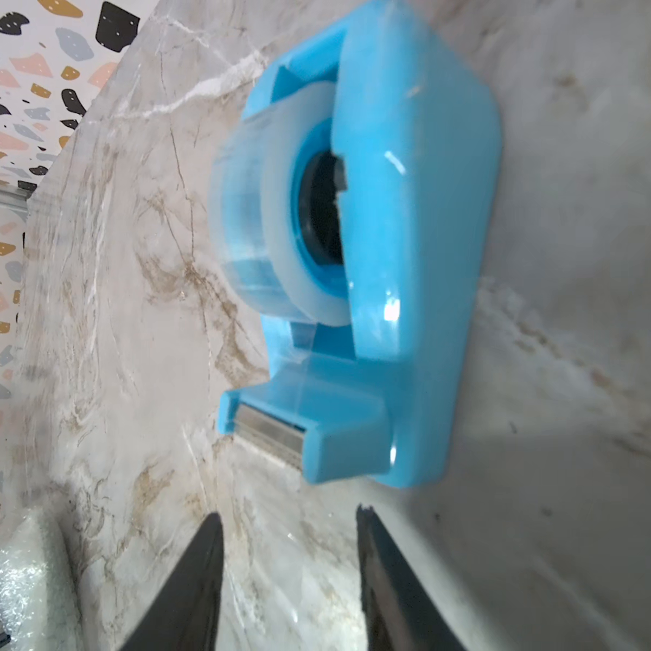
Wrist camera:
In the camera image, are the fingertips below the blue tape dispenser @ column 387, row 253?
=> yes
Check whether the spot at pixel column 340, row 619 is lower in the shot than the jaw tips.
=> yes
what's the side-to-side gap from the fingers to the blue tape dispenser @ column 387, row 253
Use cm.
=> 1.8 cm right
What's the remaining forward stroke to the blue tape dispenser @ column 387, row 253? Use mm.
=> ~6 mm
